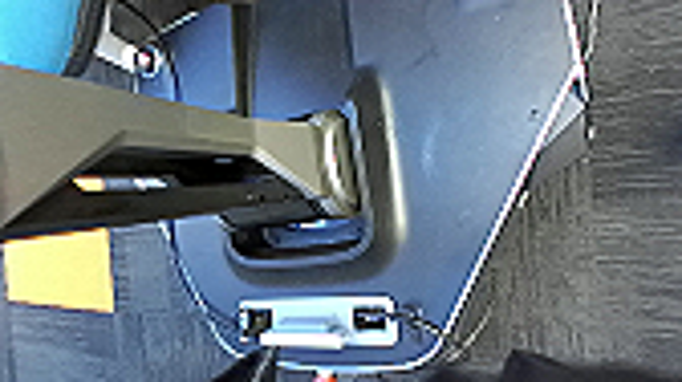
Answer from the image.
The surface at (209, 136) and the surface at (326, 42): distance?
About 0.32 metres.

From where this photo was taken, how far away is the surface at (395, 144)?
About 0.42 metres.

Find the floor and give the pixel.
(619, 253)

